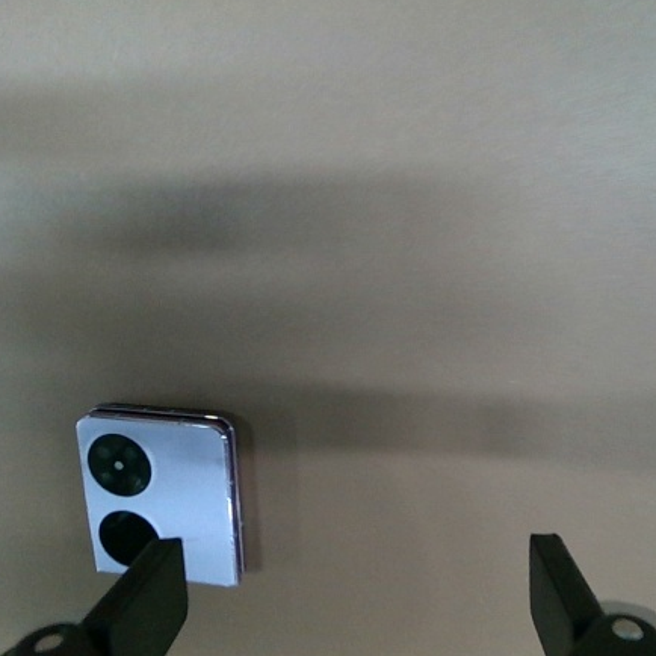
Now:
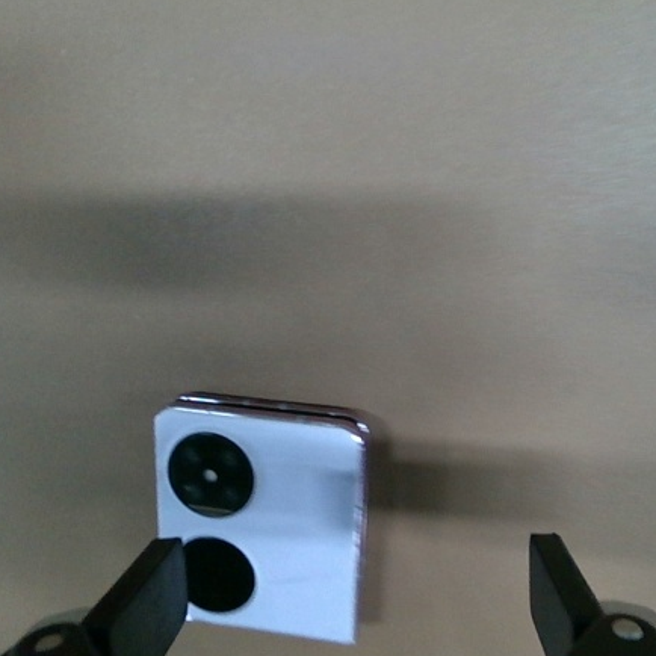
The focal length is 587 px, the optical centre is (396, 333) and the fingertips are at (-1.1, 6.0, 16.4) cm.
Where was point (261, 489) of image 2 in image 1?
[156, 474]
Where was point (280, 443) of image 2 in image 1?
[167, 440]
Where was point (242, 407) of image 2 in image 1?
[140, 414]
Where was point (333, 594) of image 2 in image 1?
[216, 549]
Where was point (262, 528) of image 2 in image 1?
[160, 502]
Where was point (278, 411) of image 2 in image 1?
[167, 416]
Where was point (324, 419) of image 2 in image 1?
[199, 421]
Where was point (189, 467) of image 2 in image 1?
[104, 460]
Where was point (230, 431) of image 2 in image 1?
[130, 432]
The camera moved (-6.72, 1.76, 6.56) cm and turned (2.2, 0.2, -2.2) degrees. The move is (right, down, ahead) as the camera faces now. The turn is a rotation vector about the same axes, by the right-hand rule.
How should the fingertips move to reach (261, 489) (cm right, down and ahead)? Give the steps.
Match in image 1: (156, 474)
Lens distortion: small
Corrected for the turn = (156, 474) rotated by (-2.2, -0.2, 2.2) degrees = (146, 489)
Shift in x = 146 − 261 = -115 px
Pixels from centre = 146 − 396 = -250 px
Depth = (focal length × move right − pixels from centre × move ahead) / shift = (587 × (-6.72) − (-250) × 6.56) / (-115) = (-3944.64 − (-1640)) / (-115) = -2304.64 / (-115) = 20.0 cm
Right of the camera = (x − centre x) × depth / focal length = (261 − 396) × 20.0 / 587 = -4.6 cm
Down from the camera = (y − centre y) × depth / focal length = (489 − 333) × 20.0 / 587 = 5.3 cm
Offset = (right, down, depth) − fingertips = (-4.6, 5.3, 20.0) − (-1.1, 6.0, 16.4) = (-3.5, -0.7, 3.6) cm
Between the fingers? no
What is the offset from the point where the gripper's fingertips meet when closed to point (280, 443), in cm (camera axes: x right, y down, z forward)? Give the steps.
Match in image 1: (167, 440)
Lens distortion: small
Corrected for the turn = (167, 440) rotated by (-2.2, -0.2, 2.2) degrees = (158, 455)
Shift in x = 158 − 280 = -122 px
Pixels from centre = 158 − 396 = -238 px
Depth = (focal length × move right − pixels from centre × move ahead) / shift = (587 × (-6.72) − (-238) × 6.56) / (-122) = (-3944.64 − (-1561.28)) / (-122) = -2383.36 / (-122) = 19.5 cm
Right of the camera = (x − centre x) × depth / focal length = (280 − 396) × 19.5 / 587 = -3.9 cm
Down from the camera = (y − centre y) × depth / focal length = (443 − 333) × 19.5 / 587 = 3.7 cm
Offset = (right, down, depth) − fingertips = (-3.9, 3.7, 19.5) − (-1.1, 6.0, 16.4) = (-2.8, -2.3, 3.1) cm
Between the fingers? no
